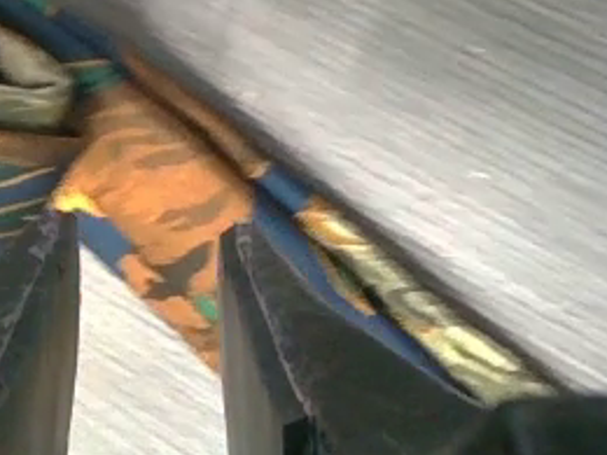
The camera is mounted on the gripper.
1. How much distance separates the camera from pixel (563, 353)? In centimetres, please. Reply in plain English.
It's roughly 19.2 centimeters from the lens.
2. depth from camera for pixel (486, 332)
In centimetres, please. Reply in plain English.
Maybe 20.1 centimeters.
3. Would pixel (248, 430) be farther from the viewpoint than pixel (211, 383)? Reply YES or NO.
NO
4. Is the separation between pixel (143, 358) and the camera under 10 centimeters? Reply YES or NO.
NO
5. How far back from the lens is pixel (206, 306)? In centimetres, please. Reply in plain English.
It's roughly 21.2 centimeters from the lens.
6. Give me the range from the camera to pixel (288, 348). In centimetres, please. Reply in plain English.
9.7 centimeters or so.
7. Could you work out the distance between pixel (248, 430) and pixel (563, 353)? In centimetres, please. Reply in plain English.
Just about 10.3 centimeters.
